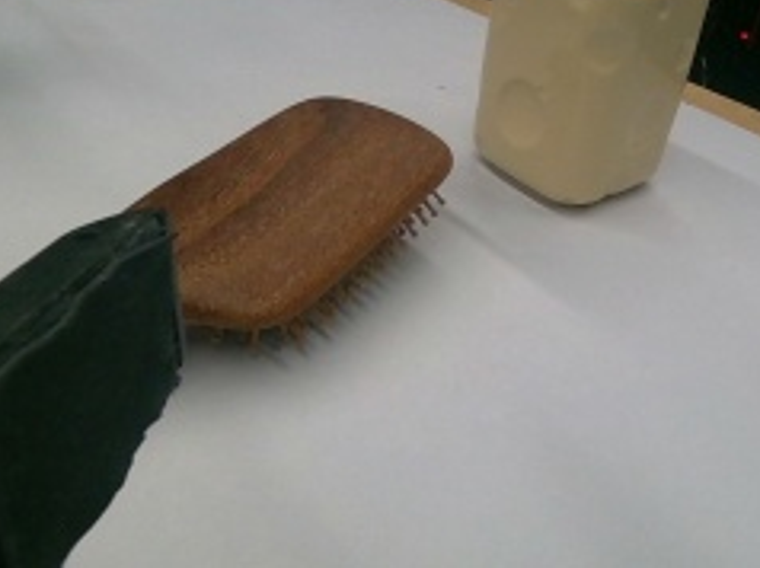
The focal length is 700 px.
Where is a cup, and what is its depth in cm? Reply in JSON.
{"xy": [595, 11], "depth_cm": 28.8}
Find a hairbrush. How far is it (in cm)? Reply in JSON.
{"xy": [295, 209], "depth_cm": 23.5}
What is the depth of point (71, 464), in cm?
6.5
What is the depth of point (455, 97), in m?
0.450
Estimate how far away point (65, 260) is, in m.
0.071
